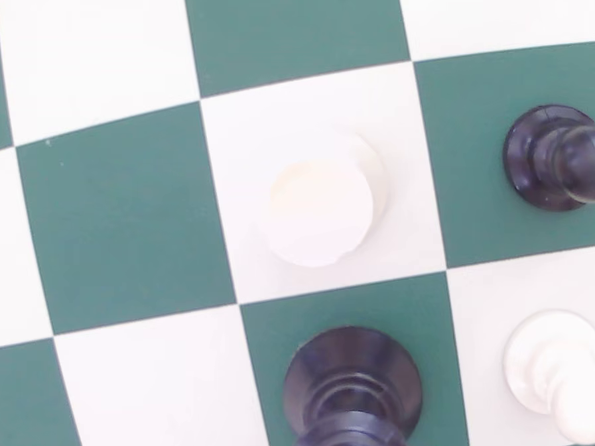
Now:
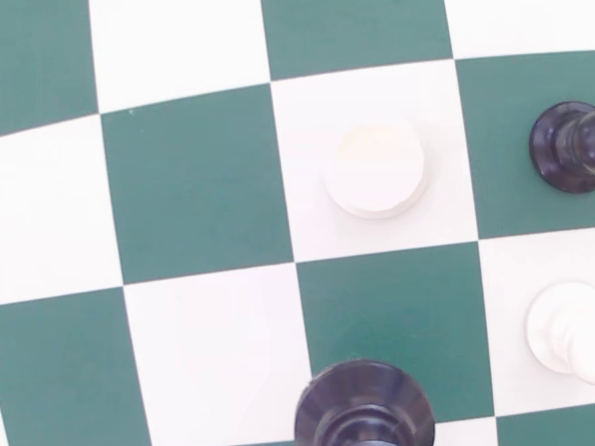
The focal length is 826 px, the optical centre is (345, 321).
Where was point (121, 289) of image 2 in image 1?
[51, 341]
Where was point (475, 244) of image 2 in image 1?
[443, 274]
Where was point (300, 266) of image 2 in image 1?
[244, 307]
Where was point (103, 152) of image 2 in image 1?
[21, 190]
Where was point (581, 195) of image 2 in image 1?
[564, 212]
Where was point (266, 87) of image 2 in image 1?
[195, 105]
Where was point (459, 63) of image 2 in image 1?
[418, 65]
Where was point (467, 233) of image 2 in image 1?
[433, 262]
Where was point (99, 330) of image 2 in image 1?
[33, 385]
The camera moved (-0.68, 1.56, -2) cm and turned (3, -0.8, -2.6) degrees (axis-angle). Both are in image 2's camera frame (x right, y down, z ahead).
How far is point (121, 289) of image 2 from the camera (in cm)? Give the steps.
Same point in image 1: (51, 341)
Lens distortion: too large to triangulate
Estimated depth ≈ 16.8 cm
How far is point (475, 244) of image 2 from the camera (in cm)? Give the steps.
Same point in image 1: (443, 274)
Lens distortion: small
Without the rotation = (443, 274) rotated by (-3, 0.8, 2.6) degrees = (456, 322)
Disparity in y = 322 − 244 = 78 px
Pixels from centre = 322 − 321 = 1 px
Depth = (focal length × move down − pixels from centre × move ahead) / disparity = (826 × 1.56 − 1 × (-2)) / 78 = (1288.56 − (-2)) / 78 = 1290.56 / 78 = 16.5 cm
